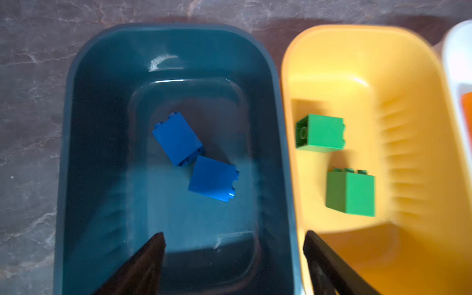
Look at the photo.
(1) Pushing the mustard yellow tub at (362, 74) from its right side in the image, would it travel toward the edge or the middle of the photo?
Solution: the middle
(2) Would a small leftward shift of the gripper, as seen by the wrist camera, take it away from or toward the green block at (349, 186)?
Solution: away from
(3) If the robot grabbed the green block at (349, 186) when it meant to grab the squarish blue block at (181, 143), did it err to the left or right?
Solution: right
(4) Turning the camera which way, left or right, would fail to move the dark teal tub at (146, 71) toward the centre of the frame?
Solution: right
